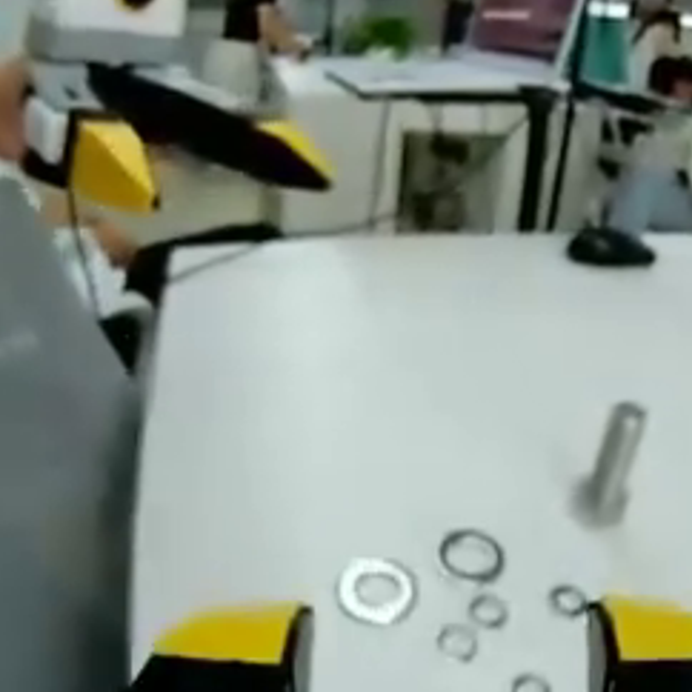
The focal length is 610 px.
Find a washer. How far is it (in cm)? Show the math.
Position in the image: (373, 587)
Opposite edges: (335, 591), (416, 591)
Size in the image = 416 − 335 = 81 px
Real size ≈ 3.6 cm
Depth = focal length × real size ÷ size in the image = 610 × 3.6 ÷ 81 = 27.1 cm
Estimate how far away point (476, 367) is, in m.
0.434
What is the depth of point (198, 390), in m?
0.378
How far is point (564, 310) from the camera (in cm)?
53.1
